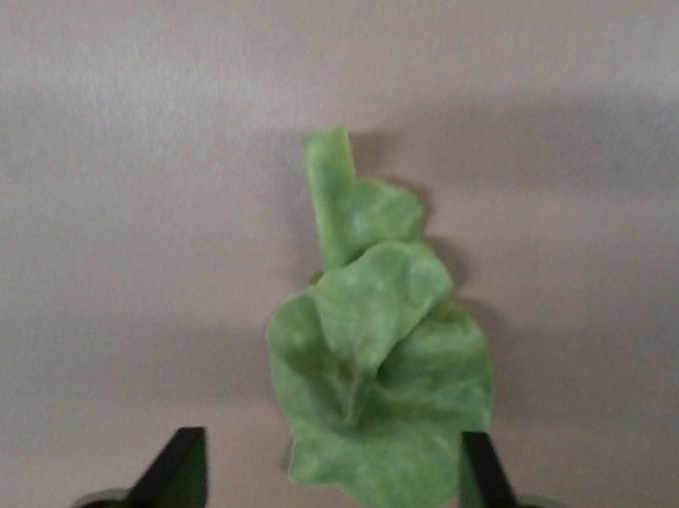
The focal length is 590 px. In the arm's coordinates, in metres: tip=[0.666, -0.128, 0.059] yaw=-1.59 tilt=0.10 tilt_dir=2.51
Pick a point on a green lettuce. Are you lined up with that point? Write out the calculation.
Green lettuce: pixel (381, 364)
Where the gripper would land: (349, 398)
Error right in the image ≈ 0.012 m
Error up in the image ≈ 0.013 m
Image right, in the arm's axes = (cos(yaw), sin(yaw)) = (cos(-1.59), sin(-1.59)) = (-0.019, -1.000)
Image up, in the arm's axes = (-sin(yaw), cos(yaw)) = (1.000, -0.019)
Move = error right · image right + error up · image up = 0.012 · (-0.019, -1.000) + 0.013 · (1.000, -0.019) = (0.013, -0.012) m
Target = tip + move = (0.666, -0.128) + (0.013, -0.012) = (0.679, -0.140) m
Length of the move = √(0.013² + (-0.012)²) = 0.018 m
Lined up (within 0.02 m)? 0.018 < 0.02, so yes
